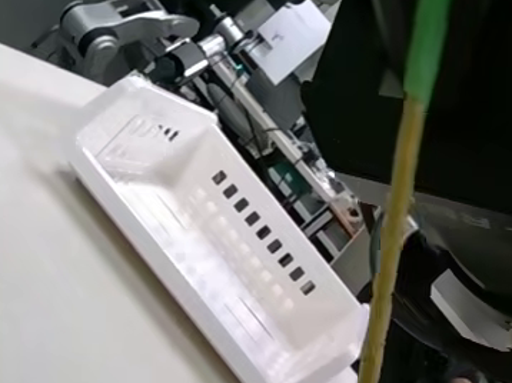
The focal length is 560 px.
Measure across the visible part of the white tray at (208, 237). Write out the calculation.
Real span ≈ 36.3 cm
Edge pixels: (101, 94), (330, 378)
Span in the image = √((330 - 101)² + (378 - 94)²) = 365 px
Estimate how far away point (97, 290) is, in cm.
47.9
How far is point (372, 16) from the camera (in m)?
0.129
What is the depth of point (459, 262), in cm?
16.2
